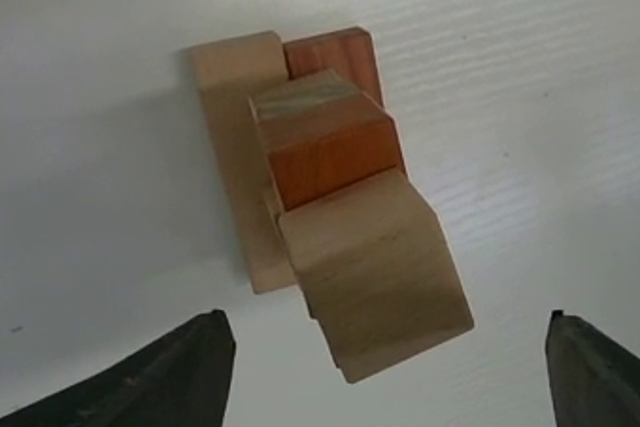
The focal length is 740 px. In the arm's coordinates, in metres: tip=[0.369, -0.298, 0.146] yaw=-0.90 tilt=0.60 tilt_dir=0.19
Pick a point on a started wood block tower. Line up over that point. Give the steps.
Started wood block tower: at (333, 223)
Where the gripper would land: (369, 301)
Offset right in the picture ≈ -0.005 m
Offset up in the picture ≈ 0.016 m
Picture right, in the arm's axes = (cos(yaw), sin(yaw)) = (cos(-0.90), sin(-0.90)) = (0.622, -0.783)
Picture up, in the arm's axes = (-sin(yaw), cos(yaw)) = (0.783, 0.622)
Move = offset right × picture right + offset up × picture up = -0.005 × (0.622, -0.783) + 0.016 × (0.783, 0.622) = (0.009, 0.014) m
Goal = tip + move = (0.369, -0.298) + (0.009, 0.014) = (0.378, -0.284) m
Length of the move = √(0.009² + 0.014²) = 0.017 m
Lined up before the move (within 0.02 m)? 0.017 < 0.02, so yes
